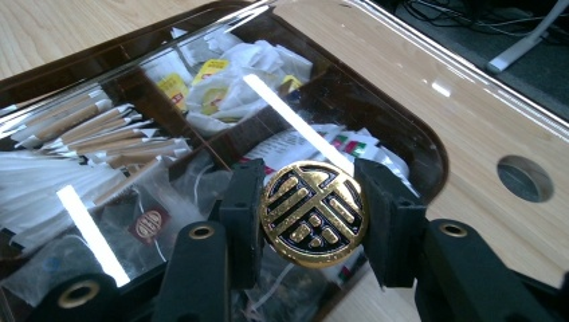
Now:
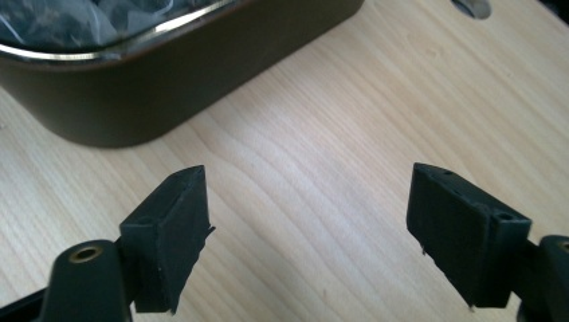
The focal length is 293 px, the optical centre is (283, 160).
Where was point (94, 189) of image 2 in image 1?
out of view
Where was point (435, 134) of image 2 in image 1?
out of view
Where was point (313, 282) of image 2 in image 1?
out of view
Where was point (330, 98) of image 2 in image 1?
out of view
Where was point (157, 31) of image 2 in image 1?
out of view
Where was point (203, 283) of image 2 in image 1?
out of view
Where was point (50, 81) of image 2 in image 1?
out of view
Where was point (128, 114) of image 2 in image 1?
out of view
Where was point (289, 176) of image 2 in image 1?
out of view
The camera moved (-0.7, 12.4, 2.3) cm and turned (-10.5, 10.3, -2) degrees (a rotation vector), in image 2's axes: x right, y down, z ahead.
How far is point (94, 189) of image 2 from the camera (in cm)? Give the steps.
Match in image 1: out of view, so can't triangulate
Depth ≈ 13.8 cm
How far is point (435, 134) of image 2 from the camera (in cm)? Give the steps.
Match in image 1: out of view, so can't triangulate
Depth ≈ 20.4 cm
